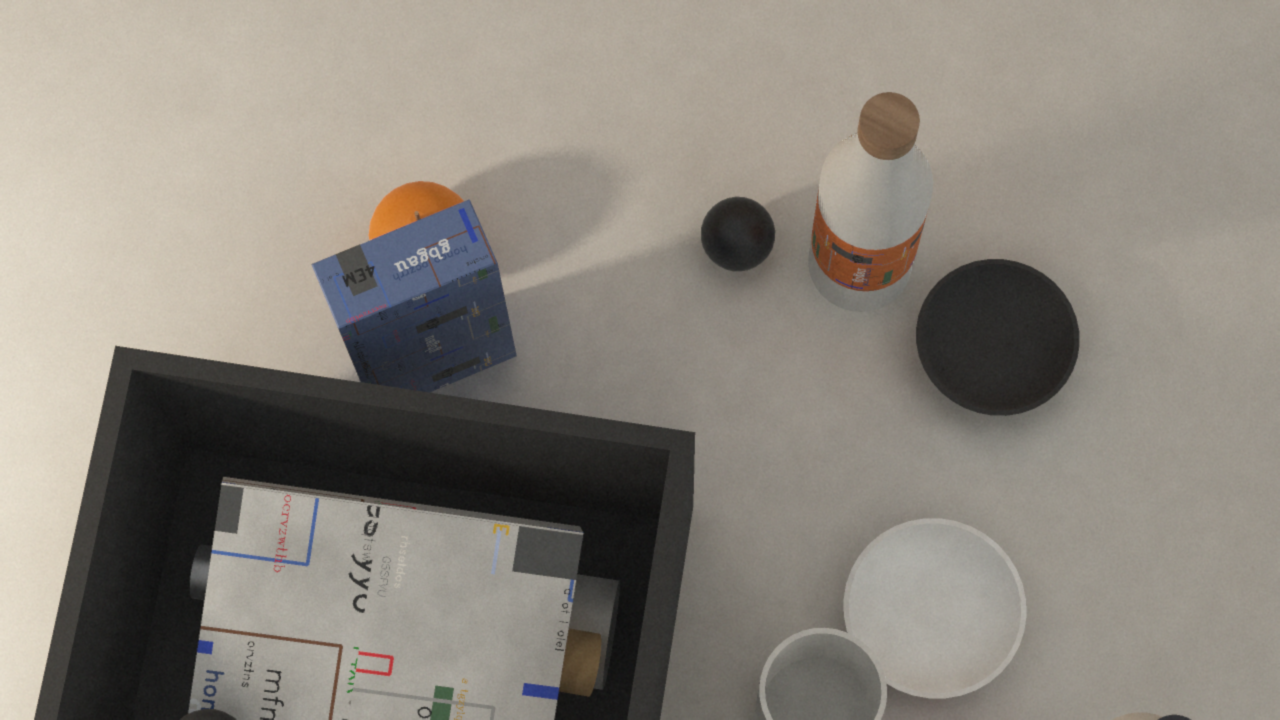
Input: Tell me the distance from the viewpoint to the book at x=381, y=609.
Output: 1.40 m
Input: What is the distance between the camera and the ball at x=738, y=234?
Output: 1.56 m
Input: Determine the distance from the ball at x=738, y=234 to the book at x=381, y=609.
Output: 0.31 m
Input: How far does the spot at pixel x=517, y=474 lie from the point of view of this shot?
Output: 1.50 m
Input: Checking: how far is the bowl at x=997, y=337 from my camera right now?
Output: 1.58 m
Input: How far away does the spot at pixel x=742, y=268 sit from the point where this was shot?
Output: 1.57 m
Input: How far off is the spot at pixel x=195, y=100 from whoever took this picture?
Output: 1.63 m
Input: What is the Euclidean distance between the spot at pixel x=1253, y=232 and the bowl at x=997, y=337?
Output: 0.16 m
